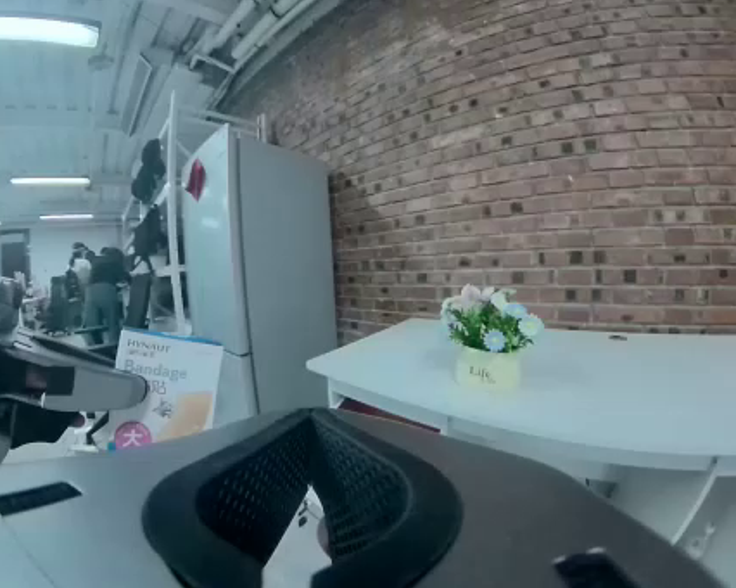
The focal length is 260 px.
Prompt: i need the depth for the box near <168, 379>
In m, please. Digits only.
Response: 0.168

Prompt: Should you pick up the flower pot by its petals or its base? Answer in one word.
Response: Base

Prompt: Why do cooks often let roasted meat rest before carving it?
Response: So it keeps more of its juices

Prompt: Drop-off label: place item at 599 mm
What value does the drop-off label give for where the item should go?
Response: The drop-off label gives 599 mm.

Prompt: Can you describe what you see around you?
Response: I see a room with a brick wall, a tall fridge and a white table holding a small pot of flowers. A bandage box is on the left, and there are shelves and people in the background. Part of a dark gripper or robot body fills the bottom of the view.

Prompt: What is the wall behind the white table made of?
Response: The wall behind the table is made of brick.

